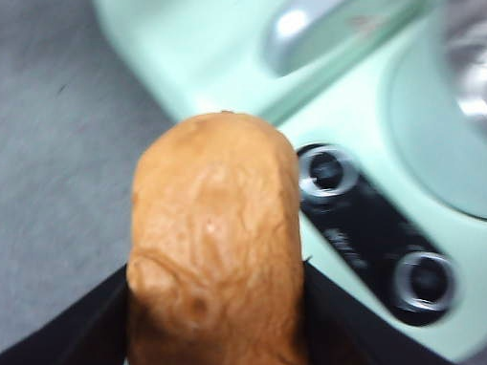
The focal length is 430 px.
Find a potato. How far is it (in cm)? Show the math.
Position in the image: (216, 261)
Opposite edges: (128, 259), (300, 257)
Span in the image = √((300 − 128)² + (259 − 257)²) = 172 px
Physical span ≈ 4.4 cm
Distance from the camera = focal length × physical span ÷ span in the image = 430 × 4.4 ÷ 172 = 11.0 cm
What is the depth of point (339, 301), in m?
0.096
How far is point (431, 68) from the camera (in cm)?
22.0
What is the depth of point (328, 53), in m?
0.275
